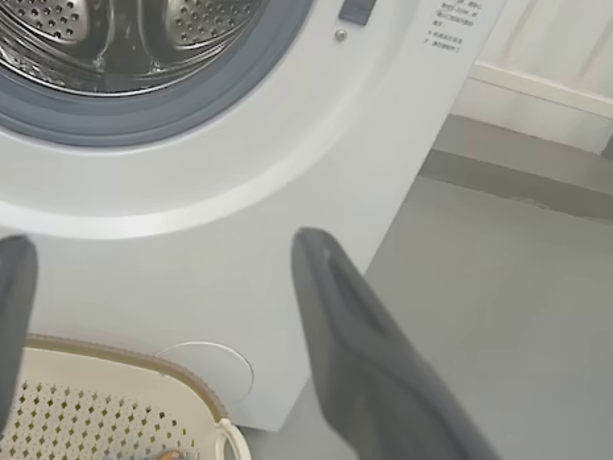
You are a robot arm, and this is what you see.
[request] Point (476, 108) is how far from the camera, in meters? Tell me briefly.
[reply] Looks like 1.580 meters.
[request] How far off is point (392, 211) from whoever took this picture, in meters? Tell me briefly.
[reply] Maybe 0.543 meters.
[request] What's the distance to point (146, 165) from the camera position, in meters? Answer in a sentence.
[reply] It's 0.501 meters away.
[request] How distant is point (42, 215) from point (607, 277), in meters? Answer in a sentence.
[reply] That's roughly 1.106 meters.
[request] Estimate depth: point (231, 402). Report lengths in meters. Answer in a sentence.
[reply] That's 0.654 meters.
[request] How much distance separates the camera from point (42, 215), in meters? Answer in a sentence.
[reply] It's 0.506 meters away.
